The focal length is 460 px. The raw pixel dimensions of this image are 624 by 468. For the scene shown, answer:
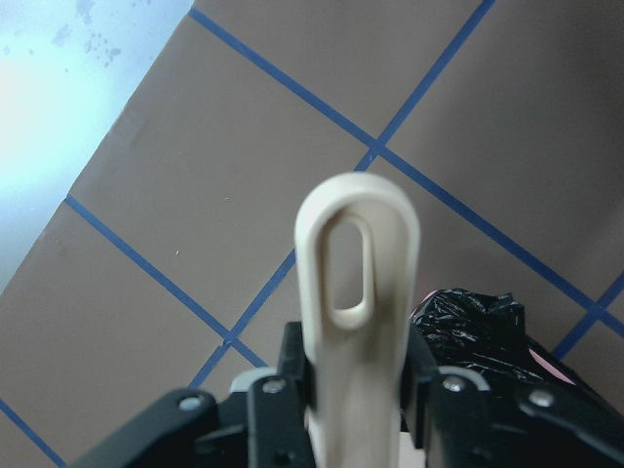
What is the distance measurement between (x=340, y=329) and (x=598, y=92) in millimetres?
373

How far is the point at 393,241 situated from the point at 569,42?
373 millimetres

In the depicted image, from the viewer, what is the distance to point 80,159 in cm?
51.3

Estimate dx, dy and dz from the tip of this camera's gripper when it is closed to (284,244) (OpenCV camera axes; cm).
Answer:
(-4.6, -2.8, 28.5)

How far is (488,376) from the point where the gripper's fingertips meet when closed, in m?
0.18

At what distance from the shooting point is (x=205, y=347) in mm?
461

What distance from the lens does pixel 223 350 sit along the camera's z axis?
0.46 metres

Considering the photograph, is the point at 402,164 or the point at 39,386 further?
the point at 39,386

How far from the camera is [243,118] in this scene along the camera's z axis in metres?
0.45

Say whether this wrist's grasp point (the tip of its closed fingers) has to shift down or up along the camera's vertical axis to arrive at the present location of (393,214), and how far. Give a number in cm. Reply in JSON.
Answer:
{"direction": "up", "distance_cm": 4.3}

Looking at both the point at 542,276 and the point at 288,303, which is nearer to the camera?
the point at 542,276

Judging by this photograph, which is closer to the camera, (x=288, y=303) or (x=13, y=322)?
(x=288, y=303)

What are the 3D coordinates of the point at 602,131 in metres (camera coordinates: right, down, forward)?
(0.242, -0.087, 0.388)

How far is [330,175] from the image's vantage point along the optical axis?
0.43 m

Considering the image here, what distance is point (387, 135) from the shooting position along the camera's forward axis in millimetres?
424

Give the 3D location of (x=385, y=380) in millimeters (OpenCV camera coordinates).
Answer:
(21, 47, 146)

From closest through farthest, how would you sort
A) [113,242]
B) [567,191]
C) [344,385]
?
[344,385]
[567,191]
[113,242]

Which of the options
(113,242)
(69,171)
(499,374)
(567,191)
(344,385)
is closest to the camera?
(344,385)

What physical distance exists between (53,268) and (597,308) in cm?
54.0

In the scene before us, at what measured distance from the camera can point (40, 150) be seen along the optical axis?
1.740 ft

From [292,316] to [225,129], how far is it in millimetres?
197

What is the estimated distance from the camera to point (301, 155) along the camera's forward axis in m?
0.44

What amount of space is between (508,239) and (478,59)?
163 millimetres

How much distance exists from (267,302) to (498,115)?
27.6cm

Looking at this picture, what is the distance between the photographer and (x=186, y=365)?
46.5 cm

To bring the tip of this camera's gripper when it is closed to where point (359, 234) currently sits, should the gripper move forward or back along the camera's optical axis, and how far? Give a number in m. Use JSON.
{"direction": "forward", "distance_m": 0.268}

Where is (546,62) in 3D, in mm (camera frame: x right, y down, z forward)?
(198, -149, 397)
